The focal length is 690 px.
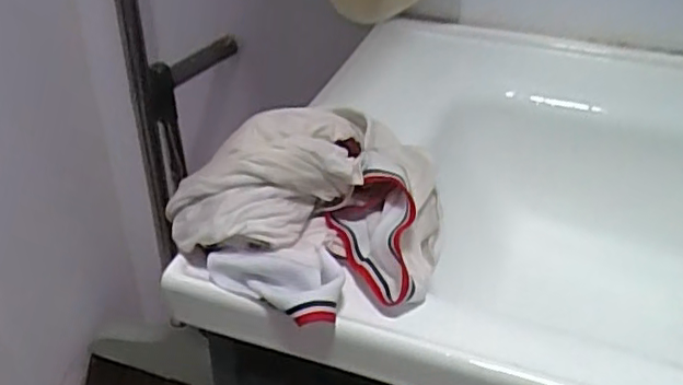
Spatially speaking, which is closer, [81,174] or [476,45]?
[476,45]

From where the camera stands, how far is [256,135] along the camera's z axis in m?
0.414

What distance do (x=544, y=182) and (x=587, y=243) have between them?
0.070m

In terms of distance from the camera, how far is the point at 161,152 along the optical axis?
0.821m

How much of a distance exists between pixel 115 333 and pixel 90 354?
0.207ft

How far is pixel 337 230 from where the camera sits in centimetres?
43.6

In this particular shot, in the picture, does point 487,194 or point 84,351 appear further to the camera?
point 84,351

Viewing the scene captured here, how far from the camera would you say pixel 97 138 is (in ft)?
2.905

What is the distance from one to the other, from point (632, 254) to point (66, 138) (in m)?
0.719

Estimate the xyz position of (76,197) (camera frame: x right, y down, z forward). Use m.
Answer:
(-0.369, 0.007, 0.956)

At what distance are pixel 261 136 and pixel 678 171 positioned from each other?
435 mm

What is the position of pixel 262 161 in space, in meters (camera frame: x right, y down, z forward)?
(-0.047, -0.018, 0.404)

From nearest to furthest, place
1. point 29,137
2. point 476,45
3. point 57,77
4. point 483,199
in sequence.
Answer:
point 483,199 → point 476,45 → point 57,77 → point 29,137

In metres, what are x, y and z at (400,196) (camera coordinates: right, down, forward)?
(0.038, 0.002, 0.442)

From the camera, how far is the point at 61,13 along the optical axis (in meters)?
0.811

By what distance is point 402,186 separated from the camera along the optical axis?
0.426 metres

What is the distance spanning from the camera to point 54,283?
100.7 cm

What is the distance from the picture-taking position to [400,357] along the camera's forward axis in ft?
1.279

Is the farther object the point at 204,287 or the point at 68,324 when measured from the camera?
the point at 68,324

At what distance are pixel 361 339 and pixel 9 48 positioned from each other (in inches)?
29.93

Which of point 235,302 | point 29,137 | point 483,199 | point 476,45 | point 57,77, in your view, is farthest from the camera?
point 29,137

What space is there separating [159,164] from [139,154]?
3.0cm

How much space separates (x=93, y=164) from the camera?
0.916m
